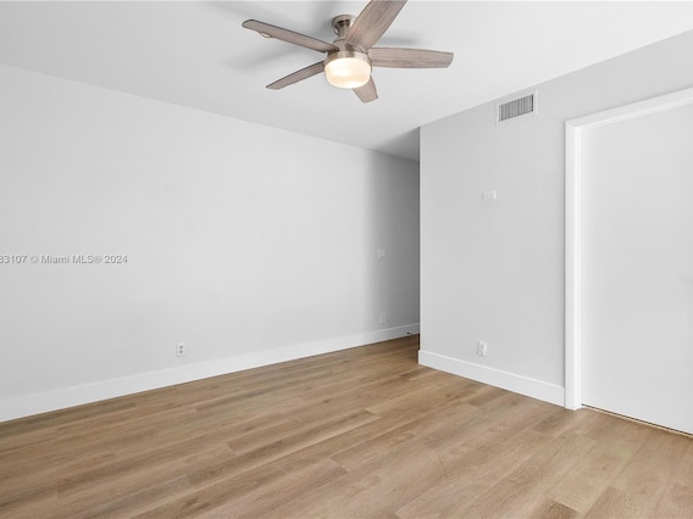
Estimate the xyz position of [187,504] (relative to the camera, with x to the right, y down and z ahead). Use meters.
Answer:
(-0.77, 1.20, 1.84)

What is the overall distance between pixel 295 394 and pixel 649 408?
2688 millimetres

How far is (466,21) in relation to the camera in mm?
2240

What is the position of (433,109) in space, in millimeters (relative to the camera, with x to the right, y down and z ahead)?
(864, -1485, 3628)

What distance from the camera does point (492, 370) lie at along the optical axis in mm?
3383

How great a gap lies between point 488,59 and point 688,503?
2878 mm

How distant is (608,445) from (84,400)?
154 inches

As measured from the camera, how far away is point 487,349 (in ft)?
11.3

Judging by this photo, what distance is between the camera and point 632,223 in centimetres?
261

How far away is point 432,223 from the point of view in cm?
399

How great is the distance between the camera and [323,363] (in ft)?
13.8

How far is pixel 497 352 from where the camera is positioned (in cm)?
337

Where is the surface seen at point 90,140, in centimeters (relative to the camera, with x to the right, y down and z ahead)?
(-214, -100, 321)

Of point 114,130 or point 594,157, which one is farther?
point 114,130

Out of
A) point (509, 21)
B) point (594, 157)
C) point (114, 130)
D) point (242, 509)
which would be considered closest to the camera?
point (242, 509)

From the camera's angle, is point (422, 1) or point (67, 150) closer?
point (422, 1)

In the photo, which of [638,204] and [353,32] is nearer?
[353,32]

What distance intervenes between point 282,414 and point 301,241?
7.08 feet

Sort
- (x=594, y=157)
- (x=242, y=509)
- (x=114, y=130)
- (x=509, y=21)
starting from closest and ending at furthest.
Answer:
(x=242, y=509) < (x=509, y=21) < (x=594, y=157) < (x=114, y=130)

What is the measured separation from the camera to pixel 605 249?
2.74 metres

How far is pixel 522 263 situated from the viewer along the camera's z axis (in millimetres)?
3174

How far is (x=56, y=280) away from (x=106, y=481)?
177 cm

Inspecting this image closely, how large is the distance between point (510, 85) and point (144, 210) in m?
3.41
